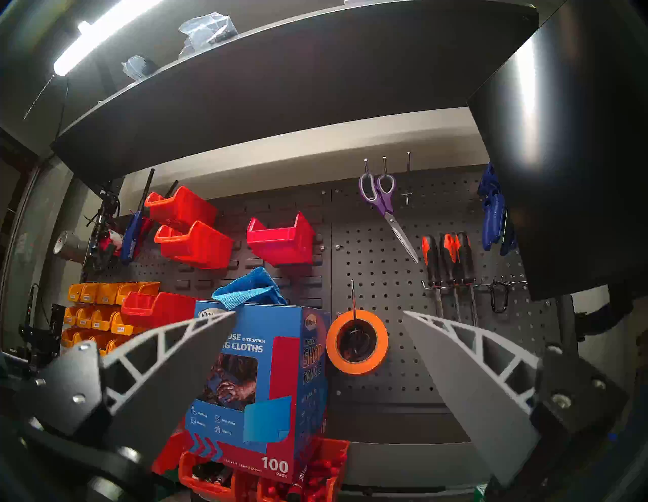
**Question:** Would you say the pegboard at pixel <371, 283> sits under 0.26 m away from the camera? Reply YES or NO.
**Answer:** NO.

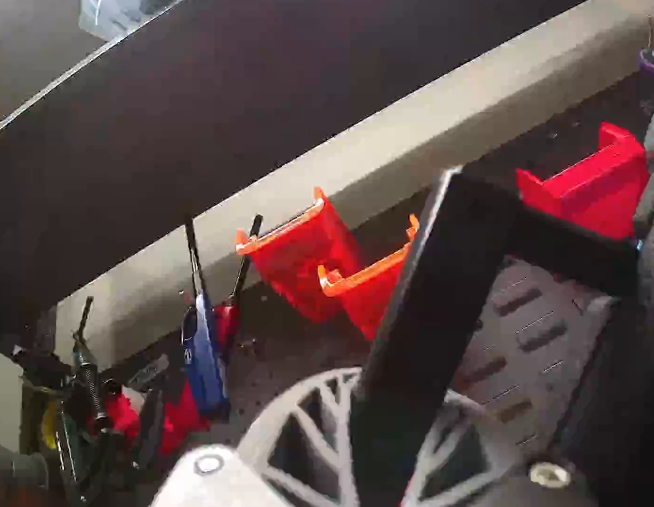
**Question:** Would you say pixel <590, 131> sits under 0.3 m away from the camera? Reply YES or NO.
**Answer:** NO.

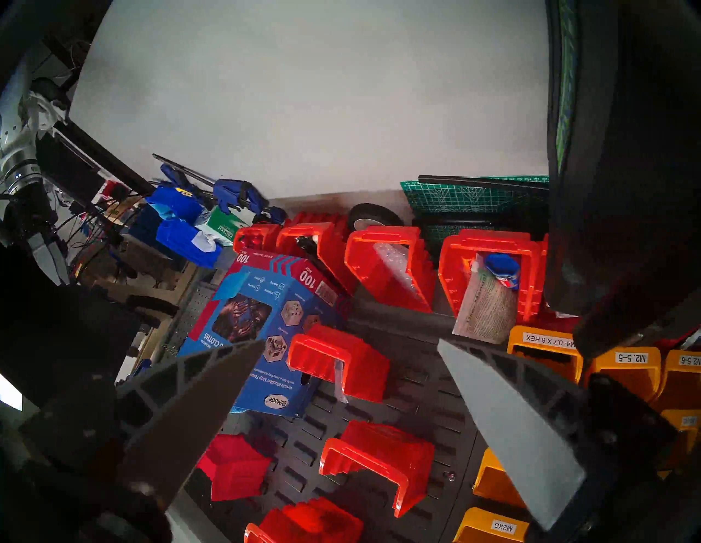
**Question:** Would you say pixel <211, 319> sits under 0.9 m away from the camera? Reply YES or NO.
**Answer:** YES.

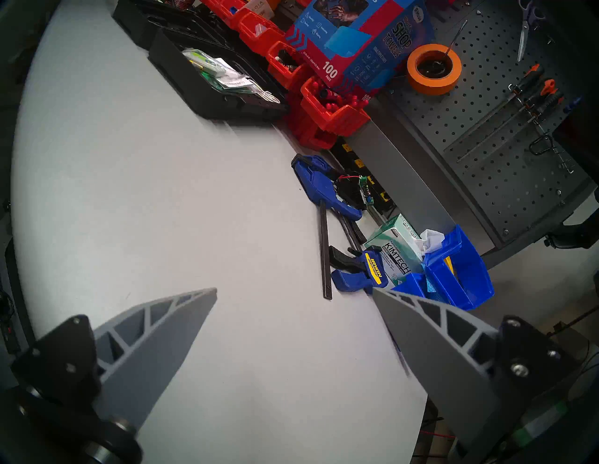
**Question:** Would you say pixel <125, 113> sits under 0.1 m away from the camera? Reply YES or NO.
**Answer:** NO.

